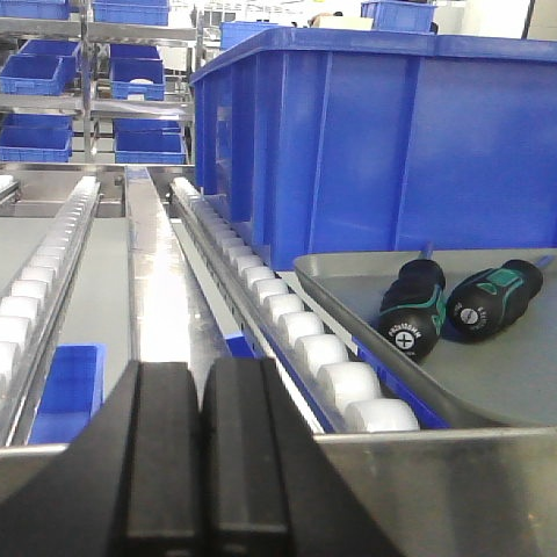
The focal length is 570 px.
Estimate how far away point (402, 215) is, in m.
0.429
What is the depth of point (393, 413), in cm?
23.1
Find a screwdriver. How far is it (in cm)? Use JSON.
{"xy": [487, 302], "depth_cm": 28.3}
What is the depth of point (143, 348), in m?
0.278
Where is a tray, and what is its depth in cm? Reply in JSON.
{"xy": [521, 377], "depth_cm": 25.7}
